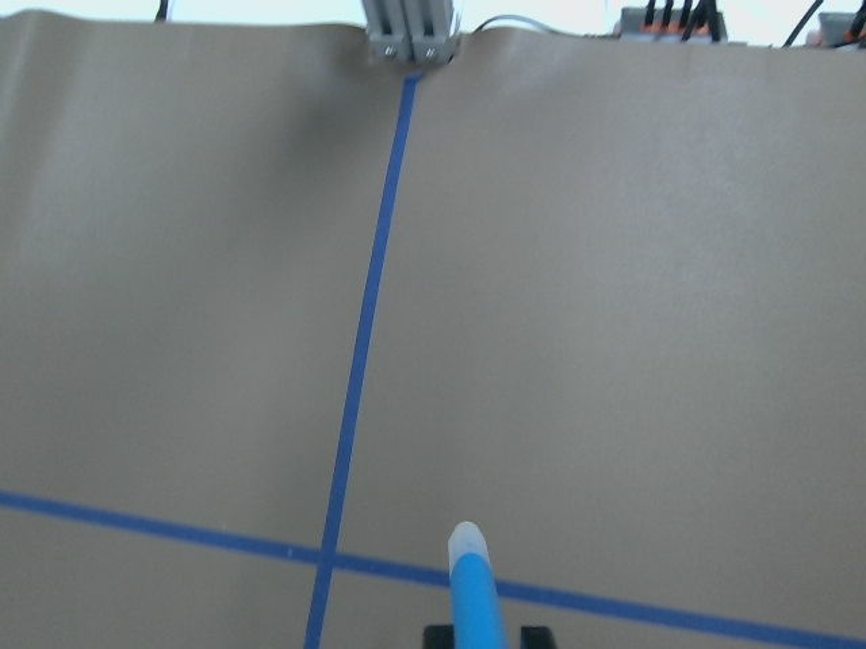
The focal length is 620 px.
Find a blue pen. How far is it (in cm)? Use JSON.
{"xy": [479, 629], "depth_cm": 16.4}
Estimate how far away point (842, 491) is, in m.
0.378
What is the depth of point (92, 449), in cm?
44.9
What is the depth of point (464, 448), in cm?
41.4
